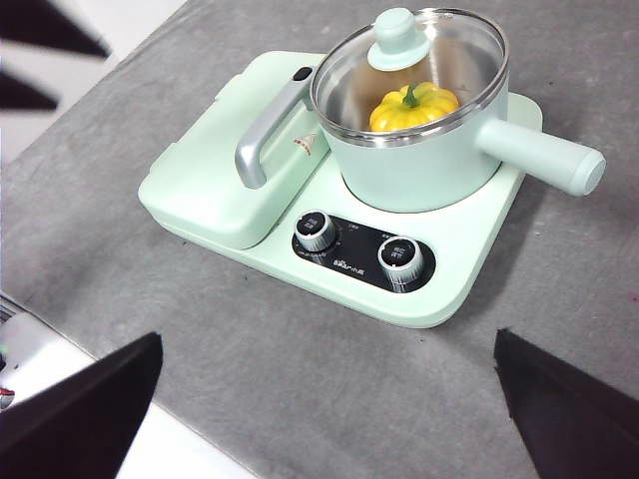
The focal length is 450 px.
**Down or up: in the picture, where is the mint-green cylindrical steamer pot near 424,167 compared with the lid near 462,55?
A: down B: up**
A

**Does the claw lie to the right of the mint-green cylindrical steamer pot near 424,167 here?
A: No B: Yes**
A

**moving the gripper right: does that increase its distance from the lid?
A: No B: Yes**
A

**If the gripper moves 0.5 m forward, will its fingertips undershoot the mint-green cylindrical steamer pot near 424,167?
A: Yes B: No**
B

